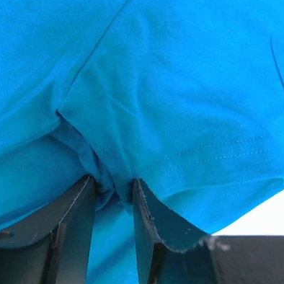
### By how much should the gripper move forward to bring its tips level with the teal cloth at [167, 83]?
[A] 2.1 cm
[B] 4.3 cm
[B] 4.3 cm

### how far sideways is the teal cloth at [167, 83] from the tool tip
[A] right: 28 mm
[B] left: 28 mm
[A] right: 28 mm

